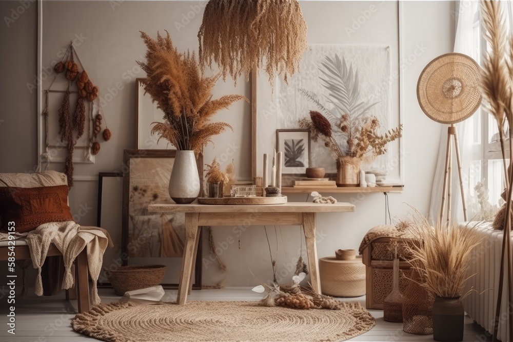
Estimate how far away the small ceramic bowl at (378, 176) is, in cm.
453.5
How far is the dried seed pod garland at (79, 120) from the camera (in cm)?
452.0
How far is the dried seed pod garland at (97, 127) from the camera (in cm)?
452.3
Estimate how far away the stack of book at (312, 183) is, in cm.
433.2
